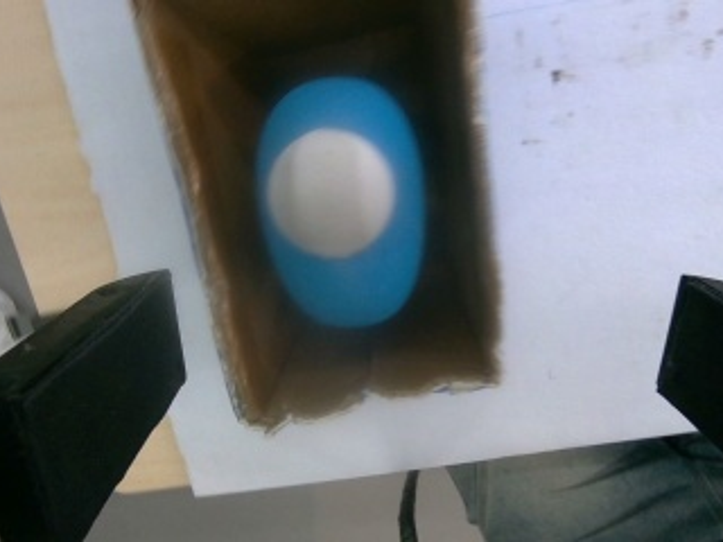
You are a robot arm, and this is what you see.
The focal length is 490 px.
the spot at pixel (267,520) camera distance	115cm
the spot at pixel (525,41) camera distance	29cm
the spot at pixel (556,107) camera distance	30cm
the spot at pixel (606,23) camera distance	29cm
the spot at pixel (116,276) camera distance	36cm
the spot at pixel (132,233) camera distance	34cm
